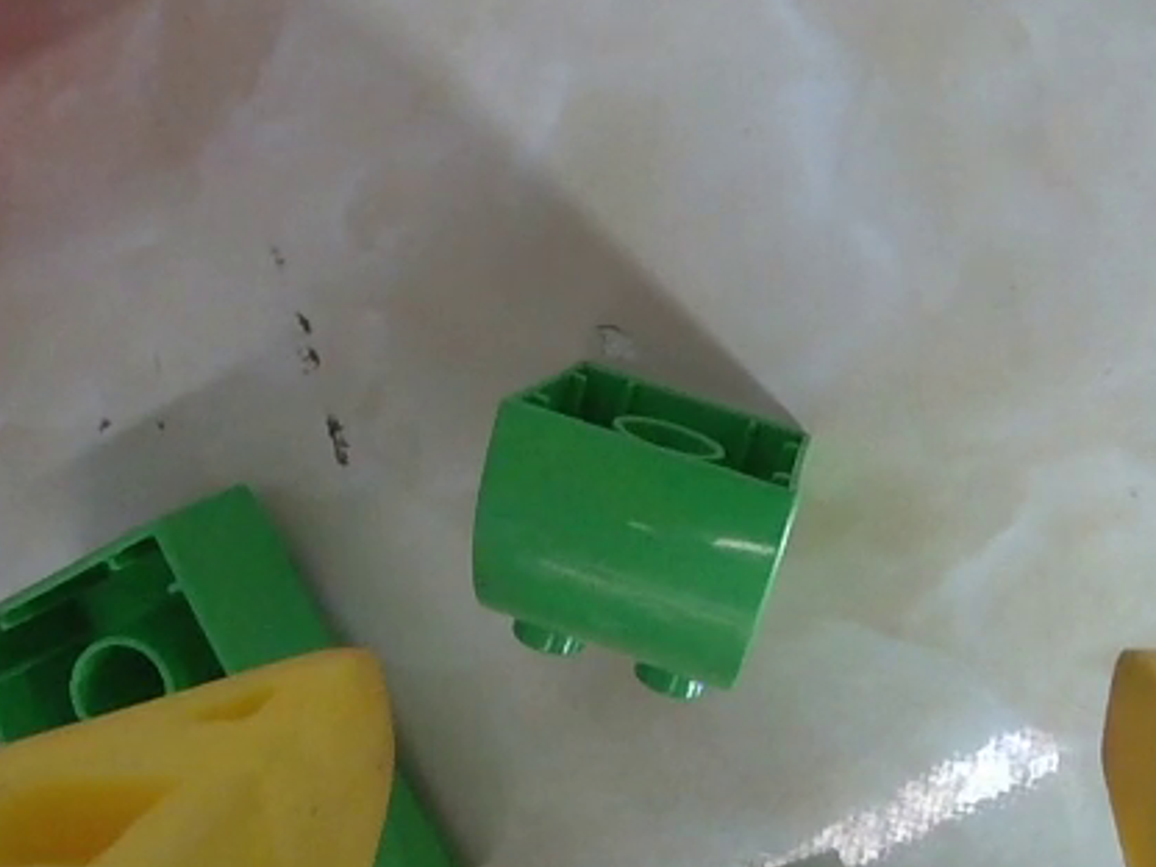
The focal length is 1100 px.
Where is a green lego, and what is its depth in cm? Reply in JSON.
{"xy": [634, 501], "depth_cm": 11.0}
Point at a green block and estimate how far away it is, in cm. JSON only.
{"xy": [190, 601], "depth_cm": 12.2}
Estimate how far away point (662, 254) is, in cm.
13.9
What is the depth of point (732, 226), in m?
0.138
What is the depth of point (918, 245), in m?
0.136
